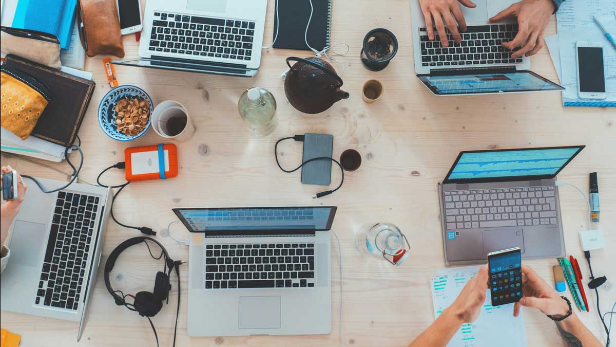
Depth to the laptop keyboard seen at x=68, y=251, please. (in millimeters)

That's 1043 mm.

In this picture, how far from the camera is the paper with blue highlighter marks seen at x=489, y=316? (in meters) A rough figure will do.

Approximately 1.09 m.

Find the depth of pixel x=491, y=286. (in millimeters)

Maybe 1039 mm.

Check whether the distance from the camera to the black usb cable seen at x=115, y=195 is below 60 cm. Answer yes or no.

no

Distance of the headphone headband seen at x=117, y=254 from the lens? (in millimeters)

Around 1086 mm.

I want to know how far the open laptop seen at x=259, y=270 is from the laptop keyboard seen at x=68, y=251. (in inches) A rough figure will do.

Around 18 in.

